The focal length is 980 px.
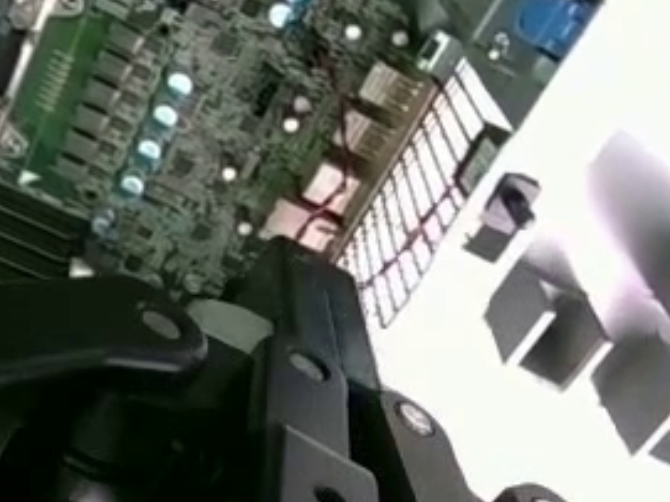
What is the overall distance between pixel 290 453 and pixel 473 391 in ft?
1.123

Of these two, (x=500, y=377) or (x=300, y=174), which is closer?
(x=300, y=174)

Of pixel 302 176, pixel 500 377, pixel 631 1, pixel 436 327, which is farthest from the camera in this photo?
pixel 500 377

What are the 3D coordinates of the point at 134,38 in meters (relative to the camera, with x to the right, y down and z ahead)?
(-0.068, -0.071, 0.334)

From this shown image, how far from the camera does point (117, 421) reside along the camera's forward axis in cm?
10.6

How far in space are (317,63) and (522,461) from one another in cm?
21.2

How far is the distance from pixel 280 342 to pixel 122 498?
2.9cm

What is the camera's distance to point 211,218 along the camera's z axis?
368 millimetres

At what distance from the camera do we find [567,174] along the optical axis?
20.6 cm

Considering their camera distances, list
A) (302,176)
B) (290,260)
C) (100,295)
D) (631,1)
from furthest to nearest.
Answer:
(302,176)
(631,1)
(290,260)
(100,295)

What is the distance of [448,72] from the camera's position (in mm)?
315

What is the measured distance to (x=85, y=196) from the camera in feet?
1.181

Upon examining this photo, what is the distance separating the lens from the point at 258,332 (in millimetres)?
135

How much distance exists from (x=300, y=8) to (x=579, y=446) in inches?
9.24

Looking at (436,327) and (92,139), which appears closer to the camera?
(436,327)

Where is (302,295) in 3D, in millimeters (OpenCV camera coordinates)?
(-5, 7, 148)

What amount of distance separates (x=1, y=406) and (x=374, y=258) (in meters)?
0.195

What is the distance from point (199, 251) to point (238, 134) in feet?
0.158

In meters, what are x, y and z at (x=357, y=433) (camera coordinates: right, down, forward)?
(0.003, 0.024, 0.127)

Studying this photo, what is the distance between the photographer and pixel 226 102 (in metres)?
0.350

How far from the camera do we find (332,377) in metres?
0.124

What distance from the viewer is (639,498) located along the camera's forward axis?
463mm

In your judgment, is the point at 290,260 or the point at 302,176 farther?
the point at 302,176
